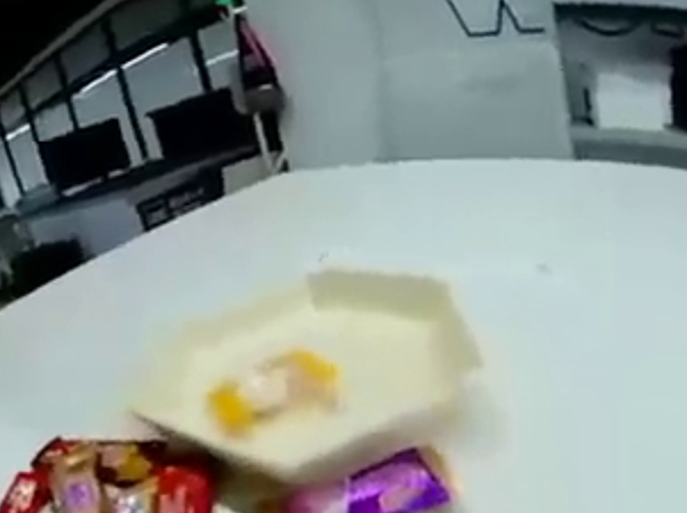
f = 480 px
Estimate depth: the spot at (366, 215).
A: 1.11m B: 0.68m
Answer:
B: 0.68m
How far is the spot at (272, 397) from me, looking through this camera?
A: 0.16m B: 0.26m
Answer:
B: 0.26m
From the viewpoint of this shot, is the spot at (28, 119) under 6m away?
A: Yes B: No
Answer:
A: Yes
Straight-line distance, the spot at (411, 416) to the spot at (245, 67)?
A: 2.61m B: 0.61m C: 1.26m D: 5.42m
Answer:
A: 2.61m
